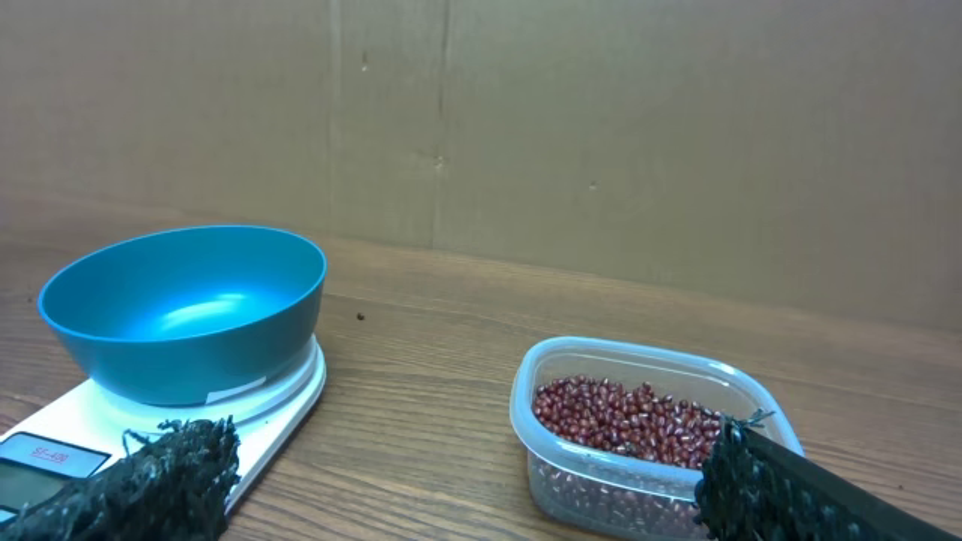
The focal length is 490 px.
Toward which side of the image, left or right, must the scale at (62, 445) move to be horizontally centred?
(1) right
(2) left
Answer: 1
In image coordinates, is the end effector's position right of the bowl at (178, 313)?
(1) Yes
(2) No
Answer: 1
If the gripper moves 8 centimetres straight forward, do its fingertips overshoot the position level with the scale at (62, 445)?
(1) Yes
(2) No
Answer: 2
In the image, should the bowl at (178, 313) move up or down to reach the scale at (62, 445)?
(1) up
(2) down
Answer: 2
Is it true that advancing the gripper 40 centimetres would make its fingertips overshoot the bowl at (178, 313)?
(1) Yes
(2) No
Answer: 1
